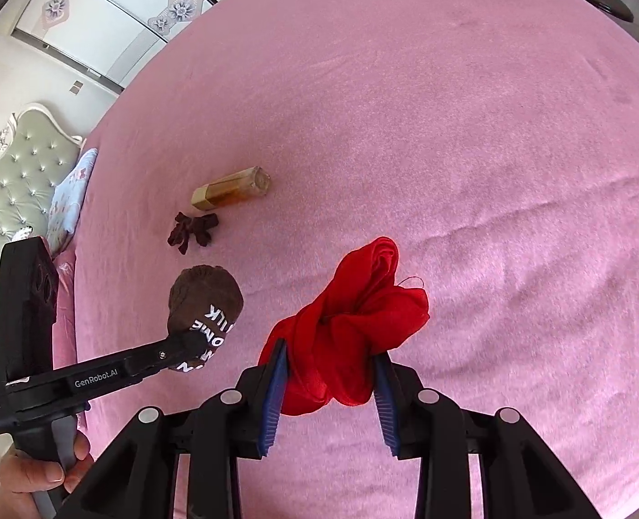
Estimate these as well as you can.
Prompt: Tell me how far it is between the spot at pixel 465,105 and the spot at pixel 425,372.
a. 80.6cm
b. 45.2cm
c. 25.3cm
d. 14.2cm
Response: c

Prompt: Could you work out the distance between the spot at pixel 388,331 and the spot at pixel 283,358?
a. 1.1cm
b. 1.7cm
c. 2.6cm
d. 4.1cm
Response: d

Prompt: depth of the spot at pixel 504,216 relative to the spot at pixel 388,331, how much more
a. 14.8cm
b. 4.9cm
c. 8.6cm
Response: c

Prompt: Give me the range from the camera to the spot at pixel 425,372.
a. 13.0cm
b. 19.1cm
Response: b

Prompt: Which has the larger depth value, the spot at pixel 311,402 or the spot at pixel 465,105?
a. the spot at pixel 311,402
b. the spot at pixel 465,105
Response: b

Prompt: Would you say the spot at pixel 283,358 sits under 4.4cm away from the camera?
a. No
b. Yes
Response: a

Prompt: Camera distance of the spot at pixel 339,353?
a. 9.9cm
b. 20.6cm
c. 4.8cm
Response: a

